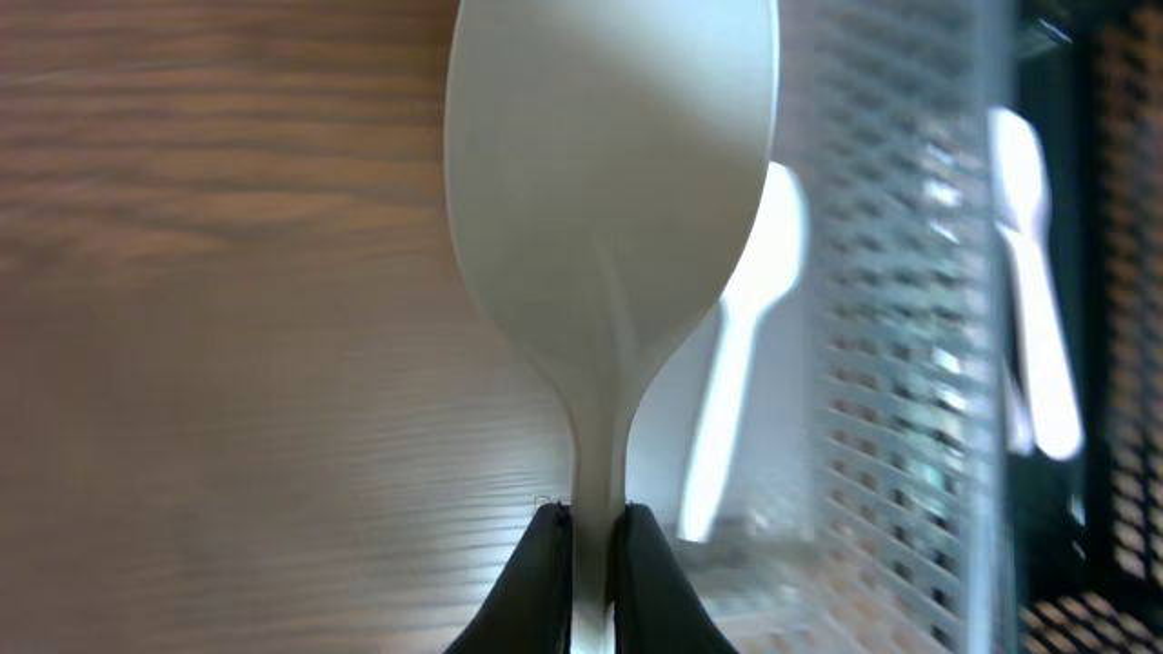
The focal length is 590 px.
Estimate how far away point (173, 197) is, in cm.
22.9
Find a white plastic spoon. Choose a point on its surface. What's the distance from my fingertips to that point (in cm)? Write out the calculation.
Where the fingertips would meet: pixel (580, 538), depth ≈ 9.5 cm
White plastic spoon: pixel (1020, 166), depth ≈ 26.0 cm
Forward = object depth - fingertip depth = 26.0 - 9.5 = 16.5 cm
Right of the fingertips ≈ 19.4 cm
Down from the fingertips ≈ -10.7 cm
Straight-line distance = sqrt(forward^2 + right^2 + down^2) = sqrt(16.5^2 + 19.4^2 + (-10.7)^2) = 27.6 cm
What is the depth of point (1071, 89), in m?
0.259
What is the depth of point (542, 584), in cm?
6.6
